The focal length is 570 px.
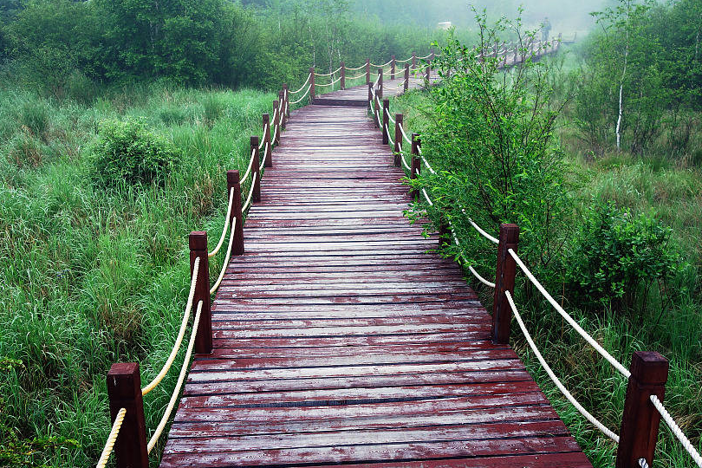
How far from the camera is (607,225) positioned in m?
5.83

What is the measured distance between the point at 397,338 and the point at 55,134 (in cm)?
1086

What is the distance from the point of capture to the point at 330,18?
26289 millimetres

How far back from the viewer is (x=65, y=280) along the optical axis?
20.5 feet

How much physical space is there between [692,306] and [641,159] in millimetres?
9037

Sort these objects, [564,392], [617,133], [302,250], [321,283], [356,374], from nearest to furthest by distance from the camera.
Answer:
1. [564,392]
2. [356,374]
3. [321,283]
4. [302,250]
5. [617,133]

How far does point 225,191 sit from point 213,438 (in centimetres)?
616

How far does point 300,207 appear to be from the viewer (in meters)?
8.90

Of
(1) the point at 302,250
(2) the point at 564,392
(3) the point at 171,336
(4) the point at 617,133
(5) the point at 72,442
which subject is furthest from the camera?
(4) the point at 617,133

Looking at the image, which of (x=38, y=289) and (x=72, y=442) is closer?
(x=72, y=442)

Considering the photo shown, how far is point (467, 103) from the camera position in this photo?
5.98 m

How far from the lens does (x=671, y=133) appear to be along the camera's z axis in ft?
51.5

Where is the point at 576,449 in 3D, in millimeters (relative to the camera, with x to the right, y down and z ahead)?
(1332, 1271, 3321)

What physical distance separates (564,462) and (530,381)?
36.7 inches

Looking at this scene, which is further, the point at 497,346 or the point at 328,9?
the point at 328,9

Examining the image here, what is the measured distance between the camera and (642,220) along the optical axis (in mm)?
5709

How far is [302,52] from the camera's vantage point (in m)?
23.2

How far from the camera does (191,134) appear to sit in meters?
11.5

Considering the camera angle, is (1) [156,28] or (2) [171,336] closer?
(2) [171,336]

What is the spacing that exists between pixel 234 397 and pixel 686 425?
11.4 feet

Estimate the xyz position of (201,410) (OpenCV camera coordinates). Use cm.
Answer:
(-100, 118, 376)

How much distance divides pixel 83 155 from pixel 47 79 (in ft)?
40.2

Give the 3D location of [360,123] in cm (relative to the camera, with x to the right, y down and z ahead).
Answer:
(27, -300, 1559)
